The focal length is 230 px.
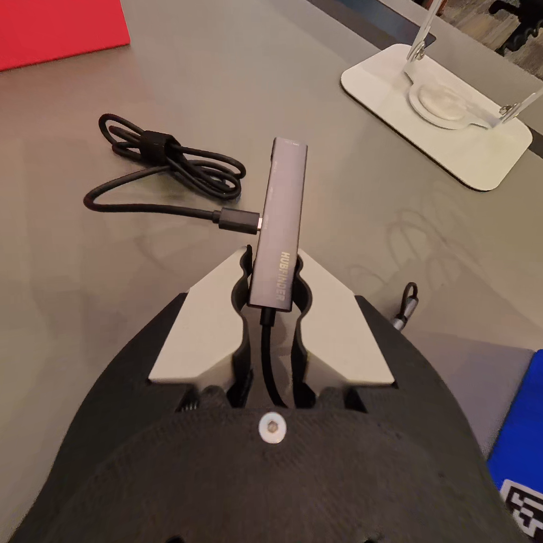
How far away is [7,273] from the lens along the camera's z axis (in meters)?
0.157

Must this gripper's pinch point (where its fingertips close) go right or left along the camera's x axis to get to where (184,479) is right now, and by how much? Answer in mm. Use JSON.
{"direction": "left", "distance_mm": 17}

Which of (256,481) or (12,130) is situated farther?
(12,130)

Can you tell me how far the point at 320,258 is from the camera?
0.642ft

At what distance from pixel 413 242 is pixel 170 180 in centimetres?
23.0

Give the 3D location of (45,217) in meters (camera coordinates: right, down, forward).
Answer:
(-0.172, -0.041, 0.174)

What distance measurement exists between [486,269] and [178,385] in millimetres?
277

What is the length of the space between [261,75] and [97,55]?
17.5 centimetres

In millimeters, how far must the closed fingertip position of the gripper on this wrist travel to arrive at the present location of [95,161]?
179

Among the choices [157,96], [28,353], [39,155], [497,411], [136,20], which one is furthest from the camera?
[136,20]

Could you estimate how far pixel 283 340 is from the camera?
6.59 inches

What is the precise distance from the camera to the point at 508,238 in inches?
9.16

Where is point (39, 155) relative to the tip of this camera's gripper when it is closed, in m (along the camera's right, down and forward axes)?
(-0.195, -0.082, 0.039)

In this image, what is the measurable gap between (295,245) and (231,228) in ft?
0.114

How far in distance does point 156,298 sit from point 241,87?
0.818ft

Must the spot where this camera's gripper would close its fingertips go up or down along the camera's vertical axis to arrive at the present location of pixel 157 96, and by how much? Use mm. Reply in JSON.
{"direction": "up", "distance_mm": 165}

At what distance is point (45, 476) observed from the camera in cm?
12.4

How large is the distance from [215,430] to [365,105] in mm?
345

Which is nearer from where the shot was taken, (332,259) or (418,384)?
(418,384)

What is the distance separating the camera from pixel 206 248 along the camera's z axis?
184 millimetres

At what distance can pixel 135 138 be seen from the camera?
0.186 meters

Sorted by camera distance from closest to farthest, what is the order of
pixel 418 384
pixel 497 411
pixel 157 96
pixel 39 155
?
pixel 418 384 → pixel 497 411 → pixel 39 155 → pixel 157 96

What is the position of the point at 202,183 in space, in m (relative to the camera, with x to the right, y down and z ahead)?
(-0.058, -0.075, 0.193)

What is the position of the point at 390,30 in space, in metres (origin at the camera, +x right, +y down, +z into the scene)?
(0.181, -0.368, 0.348)

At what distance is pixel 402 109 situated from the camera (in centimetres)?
27.8

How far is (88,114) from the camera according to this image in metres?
0.214

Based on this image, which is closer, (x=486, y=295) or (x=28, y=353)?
(x=28, y=353)
